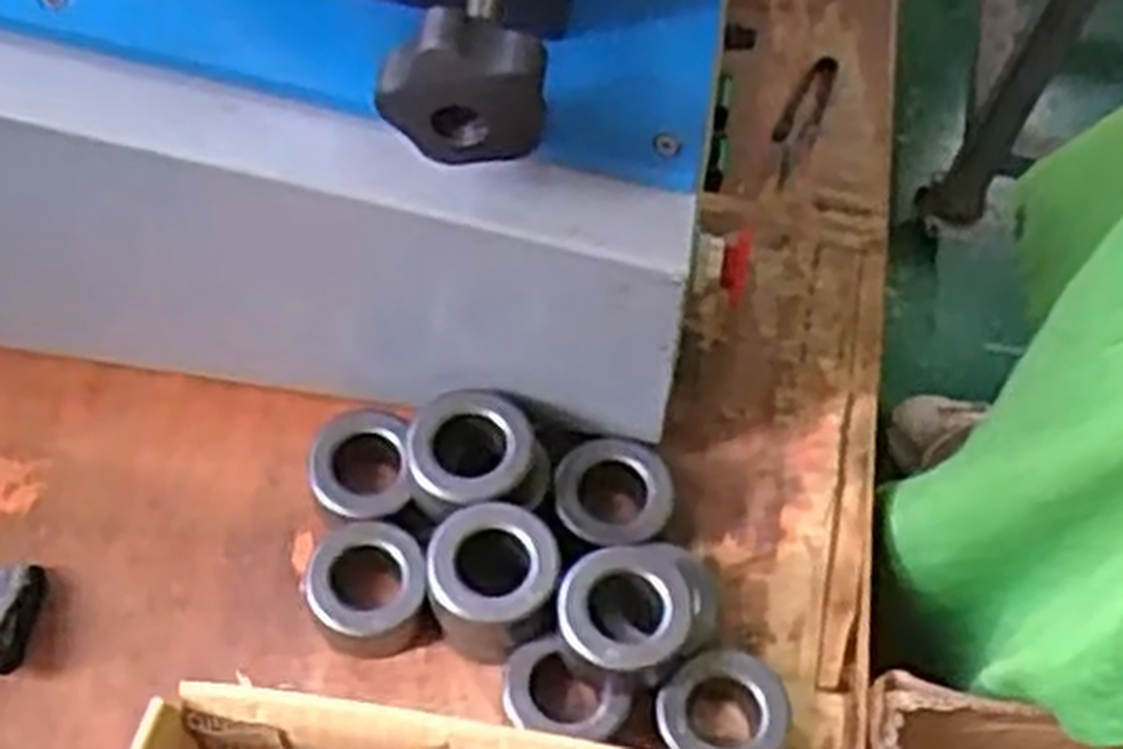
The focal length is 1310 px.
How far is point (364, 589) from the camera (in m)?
0.63
